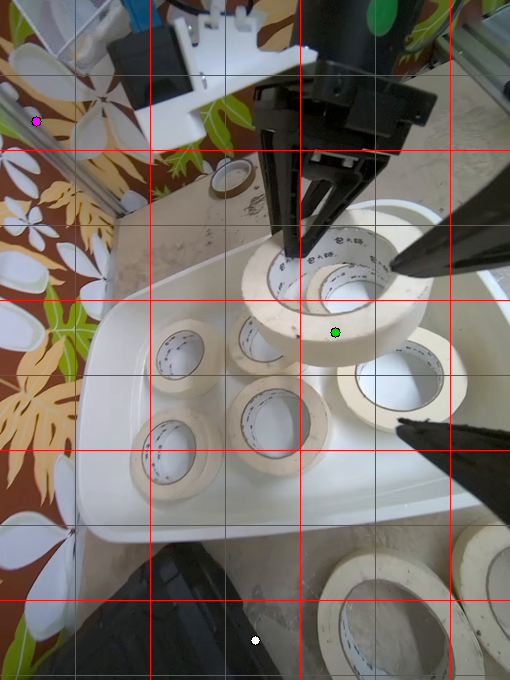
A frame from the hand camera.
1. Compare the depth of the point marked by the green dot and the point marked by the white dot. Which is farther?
point marked by the white dot
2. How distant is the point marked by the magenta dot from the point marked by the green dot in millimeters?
772
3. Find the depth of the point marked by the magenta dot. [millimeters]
588
